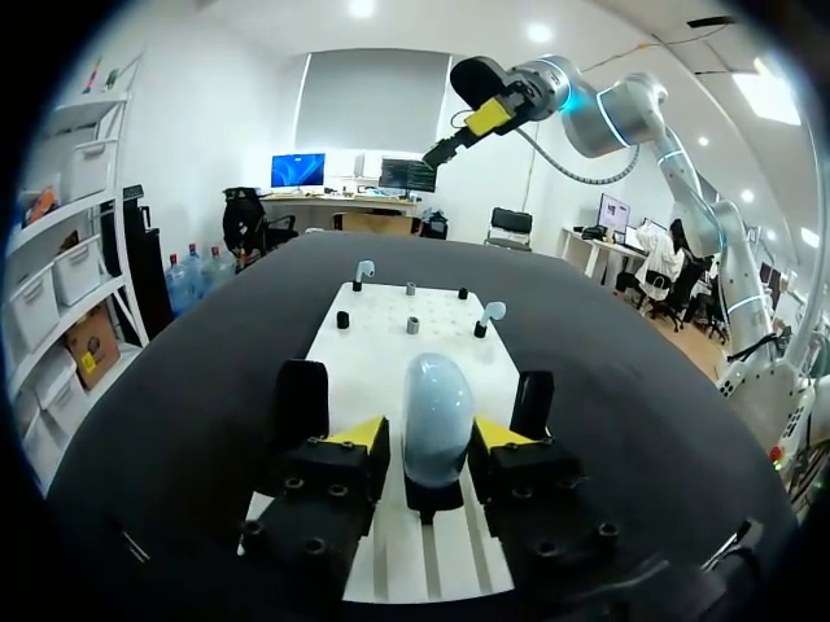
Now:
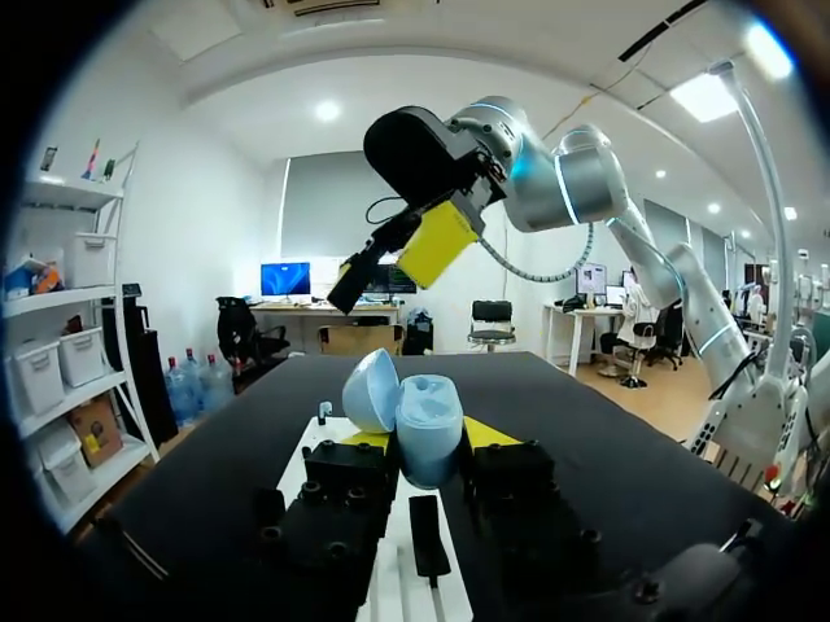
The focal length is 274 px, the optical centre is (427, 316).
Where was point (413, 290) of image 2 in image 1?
[431, 189]
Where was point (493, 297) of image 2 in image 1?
[514, 208]
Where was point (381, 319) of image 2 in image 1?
[396, 213]
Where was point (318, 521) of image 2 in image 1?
on the gripper
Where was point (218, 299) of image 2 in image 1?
[225, 191]
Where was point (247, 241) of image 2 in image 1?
[259, 134]
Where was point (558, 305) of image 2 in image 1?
[577, 230]
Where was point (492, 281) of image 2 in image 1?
[513, 192]
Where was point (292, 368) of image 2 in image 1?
[305, 244]
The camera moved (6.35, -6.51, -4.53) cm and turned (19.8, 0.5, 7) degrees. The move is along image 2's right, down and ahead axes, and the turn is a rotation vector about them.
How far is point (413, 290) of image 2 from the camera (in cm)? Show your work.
Same point in image 1: (431, 189)
Lens distortion: too large to triangulate
Depth by eye ~ 269.8 cm
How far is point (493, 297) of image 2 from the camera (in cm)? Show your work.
Same point in image 1: (514, 208)
Lens distortion: too large to triangulate
Depth by eye ~ 288.2 cm
